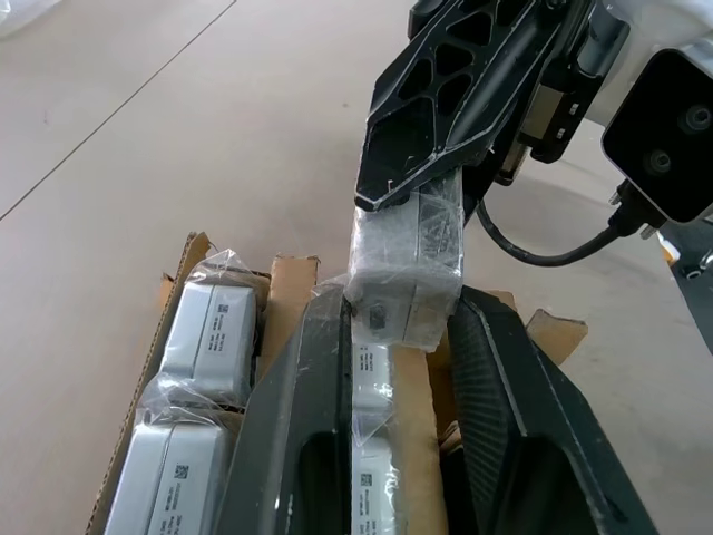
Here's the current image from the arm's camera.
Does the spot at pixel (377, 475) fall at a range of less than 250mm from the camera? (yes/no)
yes
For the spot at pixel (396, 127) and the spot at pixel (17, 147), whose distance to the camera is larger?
the spot at pixel (17, 147)
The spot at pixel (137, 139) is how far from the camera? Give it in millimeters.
251mm
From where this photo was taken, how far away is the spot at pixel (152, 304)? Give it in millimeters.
186mm
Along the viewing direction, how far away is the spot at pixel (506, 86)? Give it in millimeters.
97mm
